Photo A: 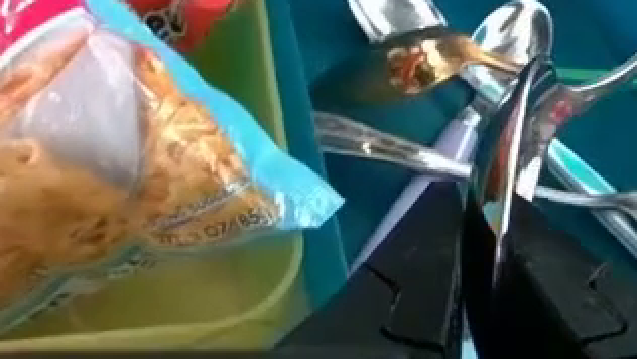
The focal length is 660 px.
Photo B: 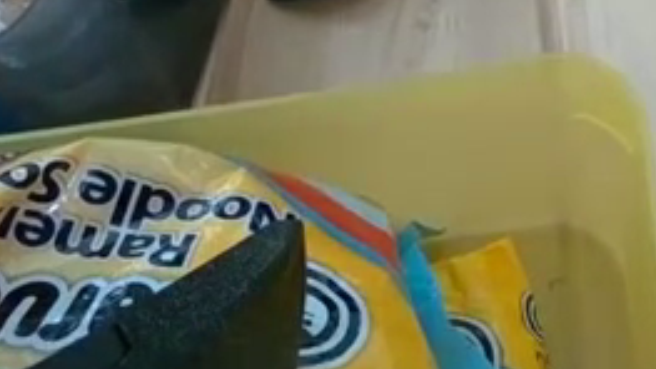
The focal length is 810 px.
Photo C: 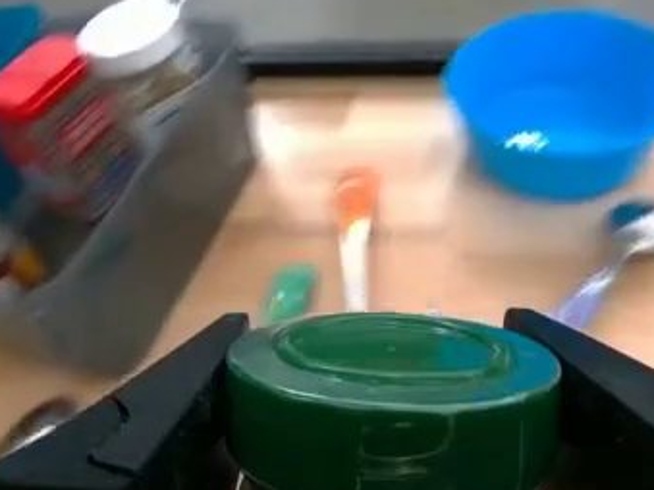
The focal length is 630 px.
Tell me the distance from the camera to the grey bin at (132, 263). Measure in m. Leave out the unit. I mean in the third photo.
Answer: 0.282
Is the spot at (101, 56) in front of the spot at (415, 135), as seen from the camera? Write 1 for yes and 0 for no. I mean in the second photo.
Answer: 0
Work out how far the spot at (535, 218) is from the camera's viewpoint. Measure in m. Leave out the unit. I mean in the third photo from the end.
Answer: 0.086
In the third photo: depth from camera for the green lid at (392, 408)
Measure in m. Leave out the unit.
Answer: 0.069
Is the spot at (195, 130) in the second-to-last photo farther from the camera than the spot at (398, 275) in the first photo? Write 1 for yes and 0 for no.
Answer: 1
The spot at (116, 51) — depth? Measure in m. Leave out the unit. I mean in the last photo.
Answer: 0.293
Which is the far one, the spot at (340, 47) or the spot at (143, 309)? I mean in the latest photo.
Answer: spot at (340, 47)
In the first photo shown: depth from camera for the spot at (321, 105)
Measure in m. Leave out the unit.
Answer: 0.250
